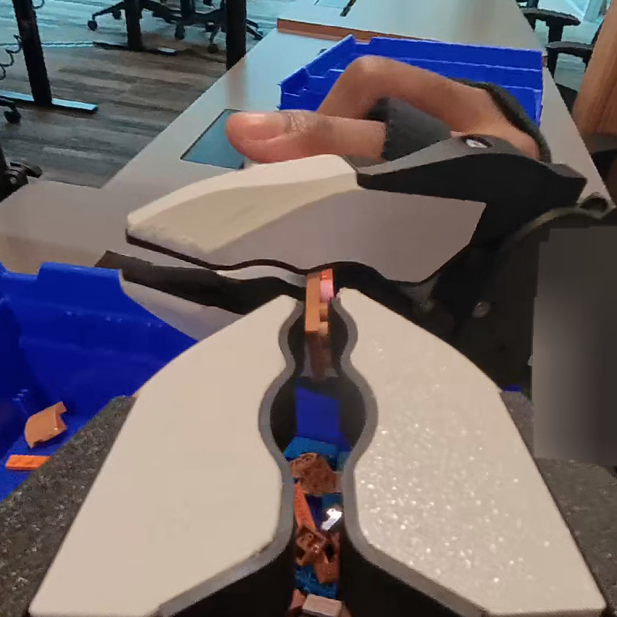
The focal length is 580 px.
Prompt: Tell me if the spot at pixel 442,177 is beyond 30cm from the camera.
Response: no

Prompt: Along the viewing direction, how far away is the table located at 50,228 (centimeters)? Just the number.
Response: 59.7

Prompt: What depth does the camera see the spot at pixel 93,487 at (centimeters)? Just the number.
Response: 7.8

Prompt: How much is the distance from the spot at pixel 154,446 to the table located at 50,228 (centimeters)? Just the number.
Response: 57.2

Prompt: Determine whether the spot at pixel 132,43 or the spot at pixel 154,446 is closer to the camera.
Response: spot at pixel 154,446

